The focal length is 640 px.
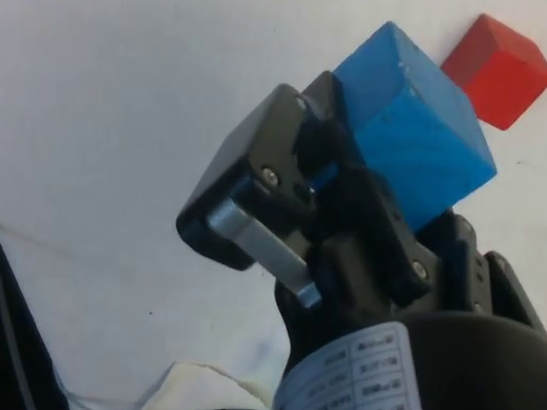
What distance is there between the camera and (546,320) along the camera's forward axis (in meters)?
0.661

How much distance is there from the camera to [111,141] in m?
0.532

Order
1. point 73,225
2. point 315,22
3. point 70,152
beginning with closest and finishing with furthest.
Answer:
1. point 315,22
2. point 70,152
3. point 73,225

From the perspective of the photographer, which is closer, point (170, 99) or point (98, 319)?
point (170, 99)

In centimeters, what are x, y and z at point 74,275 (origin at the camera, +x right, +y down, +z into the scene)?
(-19.5, 6.9, 63.8)

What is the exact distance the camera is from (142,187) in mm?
563

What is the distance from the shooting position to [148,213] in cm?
58.3

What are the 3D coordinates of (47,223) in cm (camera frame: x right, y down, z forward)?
(-20.6, 1.7, 59.4)

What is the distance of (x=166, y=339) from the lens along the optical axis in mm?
702

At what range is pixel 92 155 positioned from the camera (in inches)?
21.33

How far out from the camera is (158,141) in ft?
1.740

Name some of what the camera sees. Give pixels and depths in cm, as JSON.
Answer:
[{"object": "red cube", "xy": [498, 69], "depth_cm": 42.1}]

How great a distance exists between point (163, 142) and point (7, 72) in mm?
123

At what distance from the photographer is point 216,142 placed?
0.529 m

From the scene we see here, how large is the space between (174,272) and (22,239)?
5.57 inches

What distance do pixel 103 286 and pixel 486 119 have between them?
40.2 centimetres

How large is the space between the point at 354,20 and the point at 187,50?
0.122 m

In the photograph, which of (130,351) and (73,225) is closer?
(73,225)
